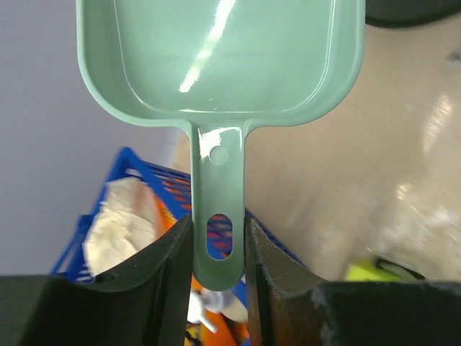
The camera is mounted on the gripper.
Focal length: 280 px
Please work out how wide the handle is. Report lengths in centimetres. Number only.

2.5

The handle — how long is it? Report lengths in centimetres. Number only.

8.2

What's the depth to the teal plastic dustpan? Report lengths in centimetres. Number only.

15.2

